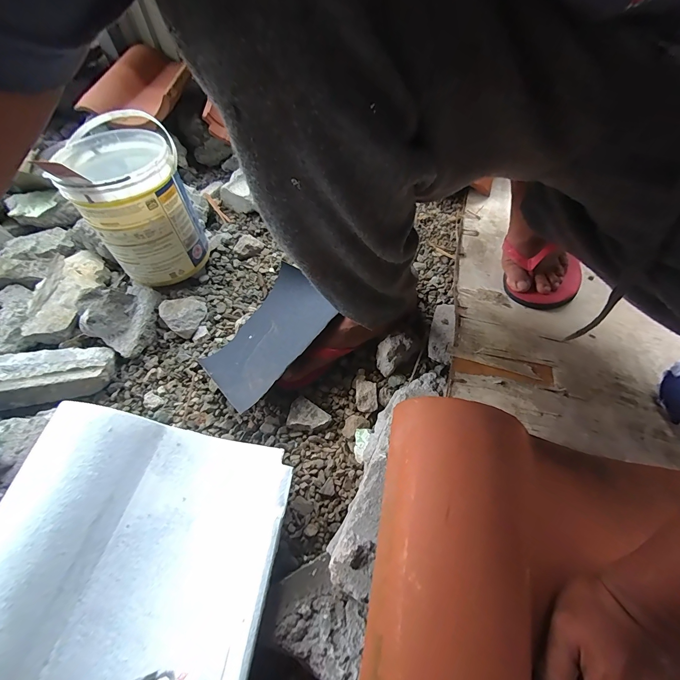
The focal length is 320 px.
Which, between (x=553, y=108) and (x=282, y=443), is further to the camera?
(x=282, y=443)

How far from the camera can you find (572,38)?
207mm

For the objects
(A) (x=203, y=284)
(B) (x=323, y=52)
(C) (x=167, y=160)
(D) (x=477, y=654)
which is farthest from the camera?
(A) (x=203, y=284)

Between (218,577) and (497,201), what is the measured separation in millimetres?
786

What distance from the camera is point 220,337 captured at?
568mm

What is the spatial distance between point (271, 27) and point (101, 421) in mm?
408

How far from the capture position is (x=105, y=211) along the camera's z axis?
49.2 cm

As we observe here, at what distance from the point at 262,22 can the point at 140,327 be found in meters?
0.54

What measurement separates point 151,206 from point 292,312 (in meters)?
0.28

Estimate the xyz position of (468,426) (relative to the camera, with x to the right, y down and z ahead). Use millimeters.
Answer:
(115, 77, 291)

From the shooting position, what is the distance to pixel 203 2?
0.13m

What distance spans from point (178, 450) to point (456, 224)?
0.63 m

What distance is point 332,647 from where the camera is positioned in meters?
0.32

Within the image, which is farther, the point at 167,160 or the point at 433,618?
the point at 167,160

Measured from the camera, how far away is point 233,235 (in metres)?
0.71

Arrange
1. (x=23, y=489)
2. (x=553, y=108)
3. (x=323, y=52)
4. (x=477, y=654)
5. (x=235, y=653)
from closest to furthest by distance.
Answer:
(x=323, y=52), (x=477, y=654), (x=553, y=108), (x=235, y=653), (x=23, y=489)

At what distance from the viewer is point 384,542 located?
0.895ft

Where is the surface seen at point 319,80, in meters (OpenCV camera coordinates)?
(-0.010, -0.122, 0.153)

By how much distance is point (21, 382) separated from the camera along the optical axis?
1.540ft

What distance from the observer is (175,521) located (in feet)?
1.24

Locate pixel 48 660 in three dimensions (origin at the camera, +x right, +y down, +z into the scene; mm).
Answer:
(-276, 303, 307)

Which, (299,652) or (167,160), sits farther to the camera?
(167,160)

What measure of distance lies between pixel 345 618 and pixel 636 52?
0.53 meters
